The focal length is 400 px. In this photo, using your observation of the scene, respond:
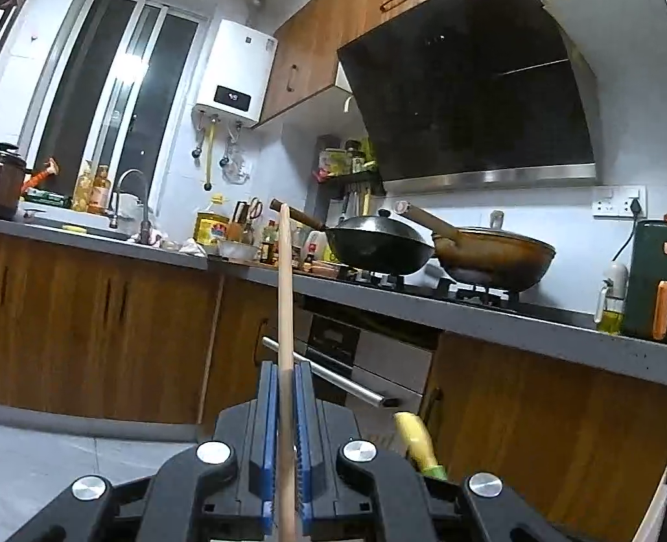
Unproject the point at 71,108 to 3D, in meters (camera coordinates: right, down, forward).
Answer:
(-1.350, -0.879, 1.647)

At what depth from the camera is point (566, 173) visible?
957 millimetres

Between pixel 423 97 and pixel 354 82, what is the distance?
12.95 inches

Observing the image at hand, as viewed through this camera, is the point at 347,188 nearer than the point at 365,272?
No

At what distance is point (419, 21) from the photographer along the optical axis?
1078 millimetres

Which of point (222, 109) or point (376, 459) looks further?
point (222, 109)

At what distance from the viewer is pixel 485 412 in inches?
21.31

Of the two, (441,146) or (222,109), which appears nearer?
(441,146)

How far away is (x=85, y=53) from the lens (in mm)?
1635

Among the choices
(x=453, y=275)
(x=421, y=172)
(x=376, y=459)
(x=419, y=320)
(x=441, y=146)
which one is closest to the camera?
(x=376, y=459)

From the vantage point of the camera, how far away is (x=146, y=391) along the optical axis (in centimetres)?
137.4

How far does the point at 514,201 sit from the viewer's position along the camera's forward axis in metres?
1.164

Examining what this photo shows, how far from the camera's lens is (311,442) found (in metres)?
0.085

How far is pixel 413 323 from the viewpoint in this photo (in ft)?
2.316

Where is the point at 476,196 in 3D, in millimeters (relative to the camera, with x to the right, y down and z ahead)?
(493, -254, 1295)

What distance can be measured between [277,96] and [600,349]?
183.1 cm

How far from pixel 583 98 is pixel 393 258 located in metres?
0.733

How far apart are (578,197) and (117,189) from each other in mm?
1930

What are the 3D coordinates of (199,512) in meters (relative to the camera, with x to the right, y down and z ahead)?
(-0.023, 0.043, 0.059)

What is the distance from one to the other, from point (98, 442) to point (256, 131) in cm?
173.2

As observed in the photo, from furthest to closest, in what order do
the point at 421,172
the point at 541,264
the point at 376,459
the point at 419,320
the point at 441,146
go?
the point at 421,172, the point at 441,146, the point at 541,264, the point at 419,320, the point at 376,459

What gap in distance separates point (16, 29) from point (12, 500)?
6.493ft

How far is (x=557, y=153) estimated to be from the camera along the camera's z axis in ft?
3.152
